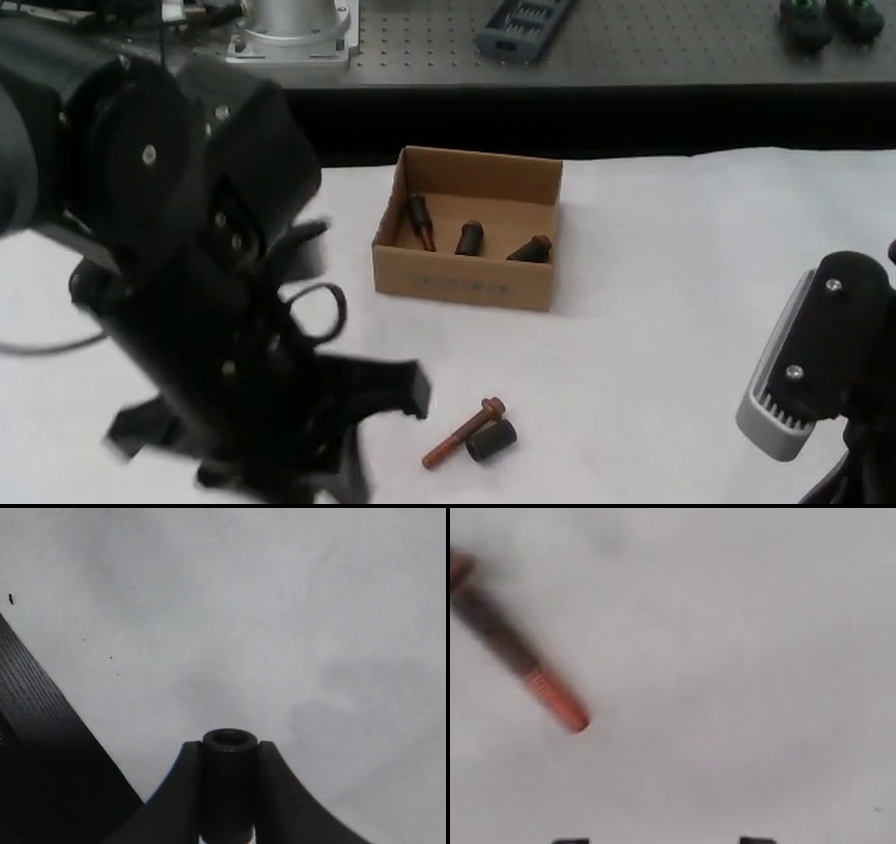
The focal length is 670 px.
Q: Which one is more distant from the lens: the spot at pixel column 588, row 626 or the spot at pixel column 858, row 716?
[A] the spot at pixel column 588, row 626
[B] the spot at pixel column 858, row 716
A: [B] the spot at pixel column 858, row 716
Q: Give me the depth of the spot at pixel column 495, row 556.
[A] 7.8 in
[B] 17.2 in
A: [A] 7.8 in
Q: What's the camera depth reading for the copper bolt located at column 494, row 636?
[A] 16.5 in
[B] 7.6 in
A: [B] 7.6 in
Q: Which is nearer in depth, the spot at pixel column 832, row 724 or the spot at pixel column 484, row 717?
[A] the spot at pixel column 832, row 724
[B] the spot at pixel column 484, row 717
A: [B] the spot at pixel column 484, row 717
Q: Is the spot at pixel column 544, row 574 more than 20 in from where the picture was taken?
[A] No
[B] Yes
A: [A] No
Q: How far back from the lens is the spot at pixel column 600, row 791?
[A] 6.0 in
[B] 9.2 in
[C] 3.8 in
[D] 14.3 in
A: [B] 9.2 in
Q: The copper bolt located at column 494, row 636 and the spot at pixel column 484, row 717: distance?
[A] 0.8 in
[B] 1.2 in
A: [B] 1.2 in
